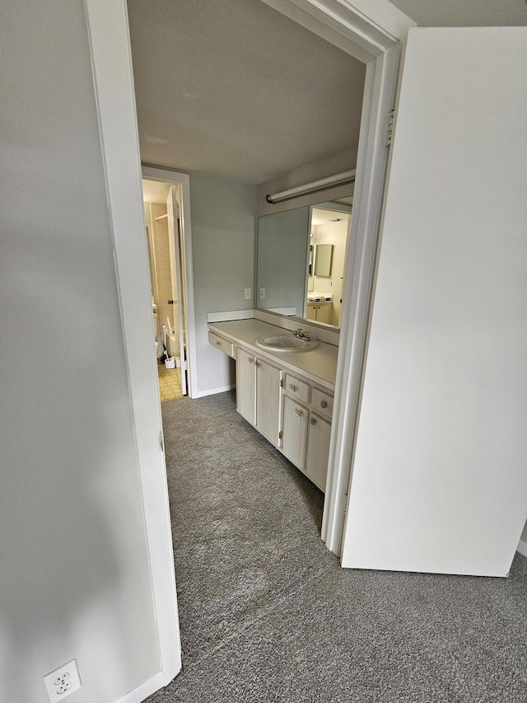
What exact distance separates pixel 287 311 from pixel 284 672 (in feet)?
7.94

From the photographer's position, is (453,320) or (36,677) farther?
(453,320)

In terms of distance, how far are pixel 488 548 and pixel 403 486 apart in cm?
56

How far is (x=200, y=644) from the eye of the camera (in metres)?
1.17

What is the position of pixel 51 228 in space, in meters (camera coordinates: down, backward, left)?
(-0.26, -0.62, 0.45)

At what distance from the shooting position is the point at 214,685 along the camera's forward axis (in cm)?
106

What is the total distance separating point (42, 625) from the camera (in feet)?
2.54

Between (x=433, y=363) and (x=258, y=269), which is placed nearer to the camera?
(x=433, y=363)

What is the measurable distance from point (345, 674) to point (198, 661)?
22.0 inches

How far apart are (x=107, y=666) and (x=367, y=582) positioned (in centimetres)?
113

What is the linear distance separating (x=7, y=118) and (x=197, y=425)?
2482 millimetres

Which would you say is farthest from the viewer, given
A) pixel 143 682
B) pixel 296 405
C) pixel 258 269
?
pixel 258 269

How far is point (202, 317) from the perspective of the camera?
10.2ft

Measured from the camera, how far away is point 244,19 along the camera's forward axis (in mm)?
1035

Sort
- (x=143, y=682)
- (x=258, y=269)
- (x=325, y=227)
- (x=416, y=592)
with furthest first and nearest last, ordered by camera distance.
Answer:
1. (x=258, y=269)
2. (x=325, y=227)
3. (x=416, y=592)
4. (x=143, y=682)

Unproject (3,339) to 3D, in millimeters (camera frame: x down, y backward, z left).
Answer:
(-26, -608, 538)

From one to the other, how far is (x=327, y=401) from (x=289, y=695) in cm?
114

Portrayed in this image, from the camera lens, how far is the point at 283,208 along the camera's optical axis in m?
2.80

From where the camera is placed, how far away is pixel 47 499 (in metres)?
0.72

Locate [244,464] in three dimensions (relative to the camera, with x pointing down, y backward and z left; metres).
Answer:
(0.86, -2.24, 0.15)

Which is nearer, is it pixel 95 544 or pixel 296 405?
pixel 95 544

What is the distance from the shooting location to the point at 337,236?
7.00 ft

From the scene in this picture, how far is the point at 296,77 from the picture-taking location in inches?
52.4
